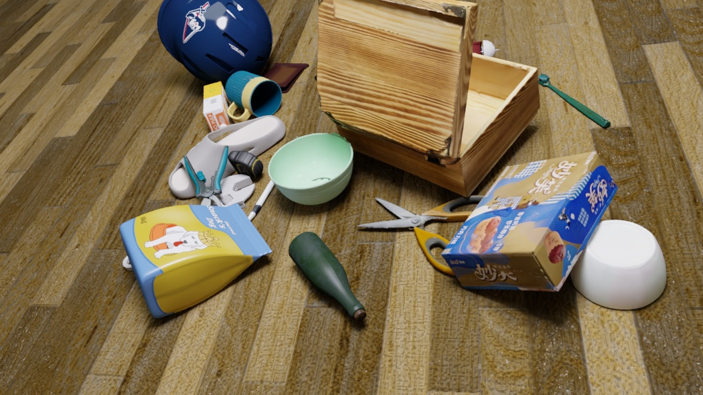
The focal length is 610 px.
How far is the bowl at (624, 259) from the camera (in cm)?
79.8
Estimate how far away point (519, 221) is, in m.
0.807
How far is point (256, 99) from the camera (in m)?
1.292
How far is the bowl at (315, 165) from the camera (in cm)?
107.6
